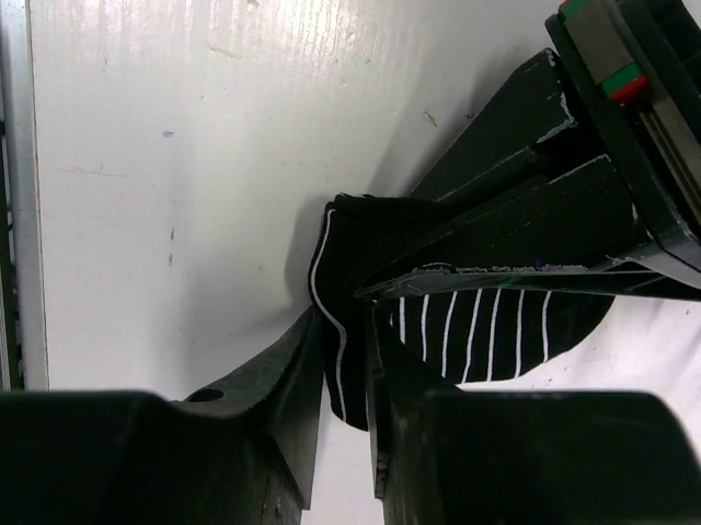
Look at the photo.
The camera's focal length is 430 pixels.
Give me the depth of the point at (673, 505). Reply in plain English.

It's roughly 2.9cm from the lens.

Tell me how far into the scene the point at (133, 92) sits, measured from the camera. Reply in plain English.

Estimated at 11.2cm.

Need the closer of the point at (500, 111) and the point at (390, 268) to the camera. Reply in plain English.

Closer: the point at (500, 111)

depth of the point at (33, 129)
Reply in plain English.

It's about 10.8cm away.

